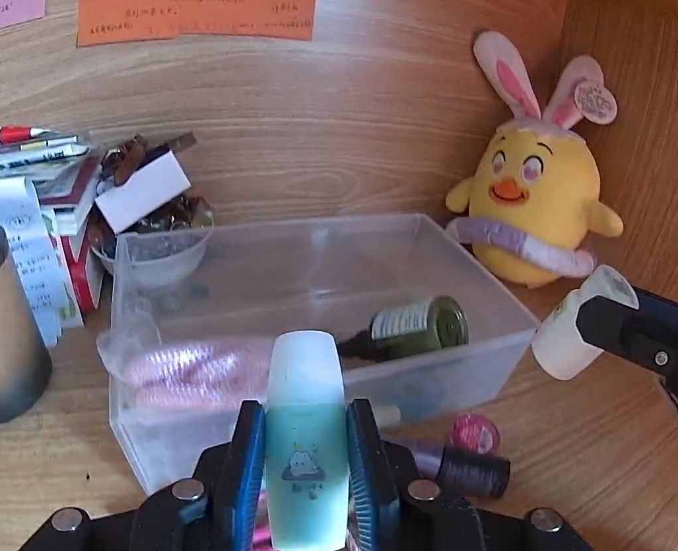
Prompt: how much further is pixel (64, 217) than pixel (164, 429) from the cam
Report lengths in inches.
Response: 3.0

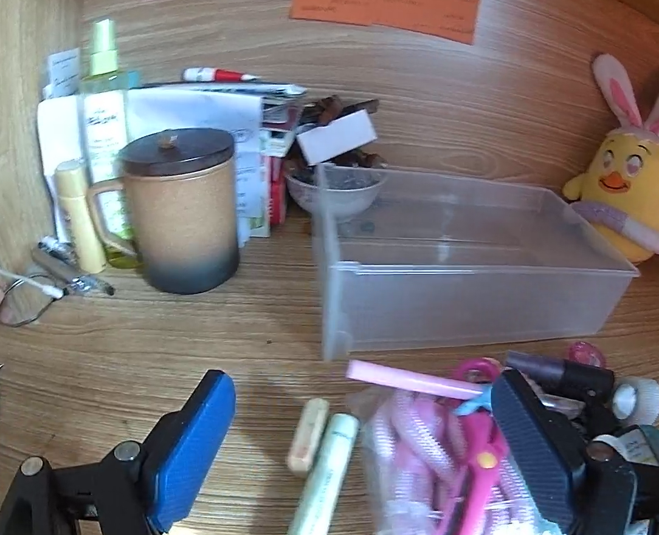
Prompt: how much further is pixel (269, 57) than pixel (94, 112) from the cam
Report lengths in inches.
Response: 5.4

